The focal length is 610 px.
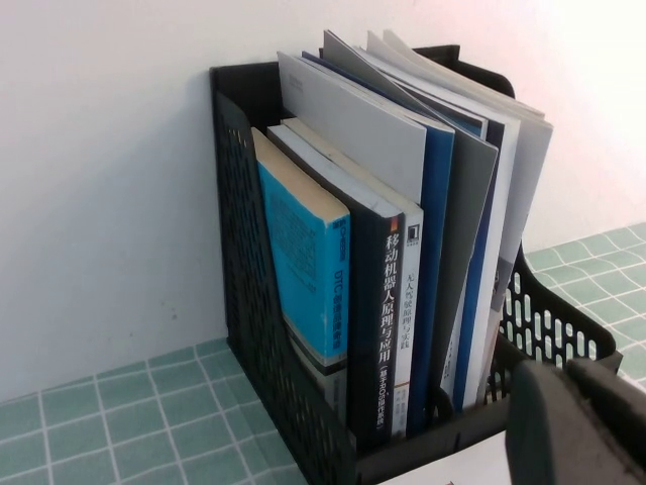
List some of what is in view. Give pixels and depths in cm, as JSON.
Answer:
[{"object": "black-spined book", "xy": [390, 323], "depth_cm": 39.8}, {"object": "blue-spined book", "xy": [302, 263], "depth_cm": 42.4}, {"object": "book holder", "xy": [261, 332], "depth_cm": 54.9}]

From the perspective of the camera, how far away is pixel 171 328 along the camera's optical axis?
2.081 feet

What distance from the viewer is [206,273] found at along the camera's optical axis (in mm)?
622

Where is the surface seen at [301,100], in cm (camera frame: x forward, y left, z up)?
(49.1, 1.9, 11.8)

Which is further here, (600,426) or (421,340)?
(421,340)

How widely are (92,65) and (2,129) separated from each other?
0.273ft

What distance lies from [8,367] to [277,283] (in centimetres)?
27.7

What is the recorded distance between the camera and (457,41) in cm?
62.5

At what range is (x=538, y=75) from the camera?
0.705 meters

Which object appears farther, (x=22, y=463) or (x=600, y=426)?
(x=22, y=463)

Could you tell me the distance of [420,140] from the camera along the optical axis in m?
0.358

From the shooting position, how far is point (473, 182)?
0.357 meters

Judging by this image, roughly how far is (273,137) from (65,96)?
0.534ft

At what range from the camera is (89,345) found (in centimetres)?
59.7

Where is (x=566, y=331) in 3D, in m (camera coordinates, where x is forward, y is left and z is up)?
(0.584, -0.228, -0.079)

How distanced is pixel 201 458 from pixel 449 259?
28.8 centimetres

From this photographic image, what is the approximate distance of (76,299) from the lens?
0.569 meters
